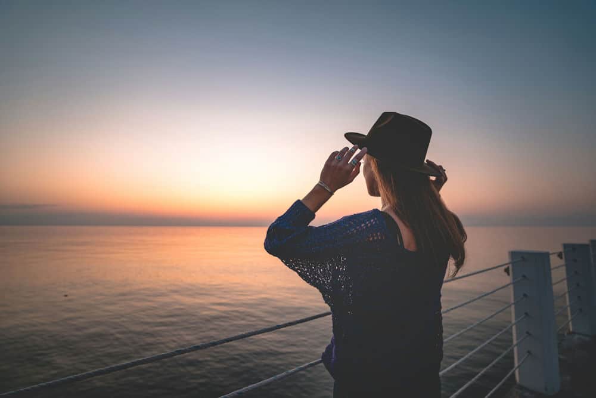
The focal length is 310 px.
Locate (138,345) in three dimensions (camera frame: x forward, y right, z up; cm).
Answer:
(1567, -809, -741)

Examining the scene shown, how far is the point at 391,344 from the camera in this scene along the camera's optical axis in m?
1.07

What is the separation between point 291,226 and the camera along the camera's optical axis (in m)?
1.05

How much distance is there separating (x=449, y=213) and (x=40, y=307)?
30600mm

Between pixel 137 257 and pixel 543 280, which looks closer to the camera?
pixel 543 280

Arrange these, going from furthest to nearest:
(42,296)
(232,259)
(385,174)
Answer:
(232,259) > (42,296) > (385,174)

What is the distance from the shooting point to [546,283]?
9.91 ft

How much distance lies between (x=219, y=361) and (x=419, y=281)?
48.2 feet

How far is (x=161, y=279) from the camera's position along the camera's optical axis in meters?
36.9

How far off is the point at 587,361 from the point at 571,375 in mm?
534

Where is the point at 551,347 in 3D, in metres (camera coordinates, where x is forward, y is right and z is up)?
(3.01, 2.46, -1.44)

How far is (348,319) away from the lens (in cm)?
106

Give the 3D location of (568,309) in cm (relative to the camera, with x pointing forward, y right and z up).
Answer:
(473, 414, -170)

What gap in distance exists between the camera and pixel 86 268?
1722 inches

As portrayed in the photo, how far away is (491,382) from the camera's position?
11555mm

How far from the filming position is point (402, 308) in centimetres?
106

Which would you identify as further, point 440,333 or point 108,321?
point 108,321

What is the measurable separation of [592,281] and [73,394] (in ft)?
50.0

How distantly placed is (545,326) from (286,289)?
30214 millimetres

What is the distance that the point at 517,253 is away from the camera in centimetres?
317

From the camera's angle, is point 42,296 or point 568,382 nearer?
point 568,382

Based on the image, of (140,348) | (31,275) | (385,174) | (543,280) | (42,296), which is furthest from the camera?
(31,275)

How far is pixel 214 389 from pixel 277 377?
1171cm
